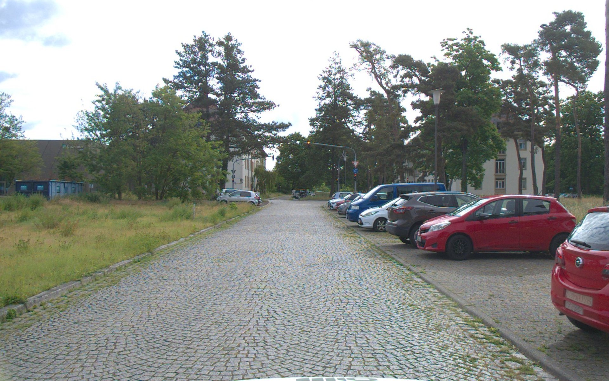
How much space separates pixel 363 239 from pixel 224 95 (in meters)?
52.4

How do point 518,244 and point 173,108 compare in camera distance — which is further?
point 173,108

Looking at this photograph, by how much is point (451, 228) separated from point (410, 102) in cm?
3636

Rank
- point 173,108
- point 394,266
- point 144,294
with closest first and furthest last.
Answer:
point 144,294 < point 394,266 < point 173,108

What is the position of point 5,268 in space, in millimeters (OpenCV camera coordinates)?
(-5558, 1408, 9363)

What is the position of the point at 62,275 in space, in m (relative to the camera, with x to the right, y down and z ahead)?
(-4.17, 1.41, 8.65)

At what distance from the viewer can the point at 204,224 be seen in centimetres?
2190

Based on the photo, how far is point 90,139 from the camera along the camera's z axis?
1671 inches

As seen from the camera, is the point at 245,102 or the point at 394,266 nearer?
the point at 394,266

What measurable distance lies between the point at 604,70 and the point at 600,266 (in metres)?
25.7

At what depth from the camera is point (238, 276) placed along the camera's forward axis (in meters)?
9.28

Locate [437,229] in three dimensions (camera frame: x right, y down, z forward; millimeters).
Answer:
(3109, 974, 12441)

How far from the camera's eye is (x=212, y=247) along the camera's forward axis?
14.3 meters

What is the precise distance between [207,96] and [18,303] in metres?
56.3

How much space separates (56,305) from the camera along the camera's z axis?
7.45m

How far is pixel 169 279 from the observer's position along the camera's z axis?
9.06m

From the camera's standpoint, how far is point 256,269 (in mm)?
10063

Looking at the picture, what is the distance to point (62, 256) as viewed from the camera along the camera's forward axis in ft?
37.1

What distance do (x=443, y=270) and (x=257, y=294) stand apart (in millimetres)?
4526

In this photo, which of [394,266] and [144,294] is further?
[394,266]

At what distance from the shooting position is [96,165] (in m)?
43.0

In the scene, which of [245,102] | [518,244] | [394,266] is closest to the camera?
[394,266]

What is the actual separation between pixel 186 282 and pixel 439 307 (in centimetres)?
424
